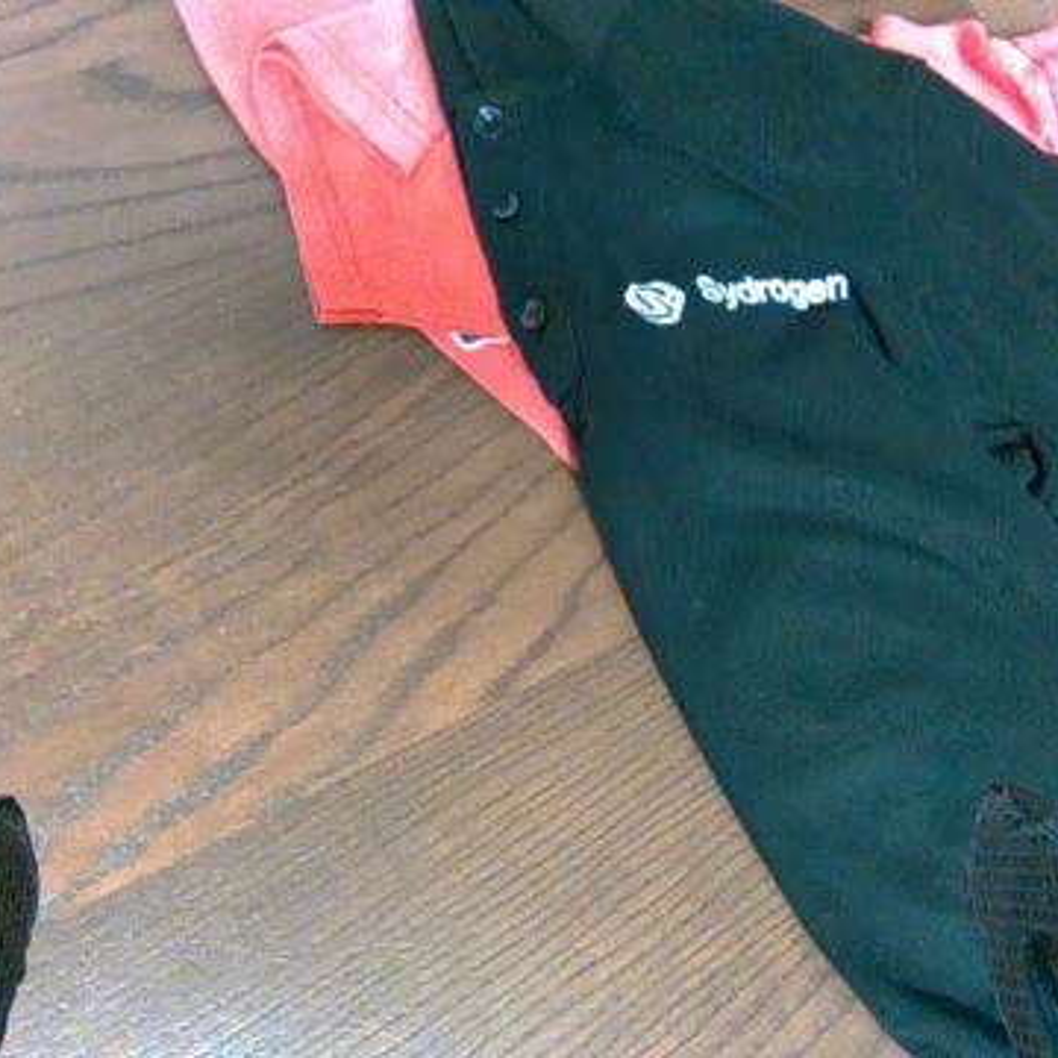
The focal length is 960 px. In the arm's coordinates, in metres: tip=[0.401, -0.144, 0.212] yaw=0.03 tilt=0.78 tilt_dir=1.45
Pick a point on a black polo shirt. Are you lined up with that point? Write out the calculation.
Black polo shirt: pixel (868, 342)
Spot straight below the gripper: (392, 868)
Offset right in the image ≈ 0.169 m
Offset up in the image ≈ 0.186 m
Image right, in the arm's axes = (cos(yaw), sin(yaw)) = (cos(0.03), sin(0.03)) = (1.000, 0.030)
Image up, in the arm's axes = (-sin(yaw), cos(yaw)) = (-0.030, 1.000)
Move = offset right × image right + offset up × image up = 0.169 × (1.000, 0.030) + 0.186 × (-0.030, 1.000) = (0.163, 0.191) m
Goal = tip + move = (0.401, -0.144) + (0.163, 0.191) = (0.564, 0.047) m
Length of the move = √(0.163² + 0.191²) = 0.251 m
Lined up (within 0.02 m)? 0.251 ≥ 0.02, so no
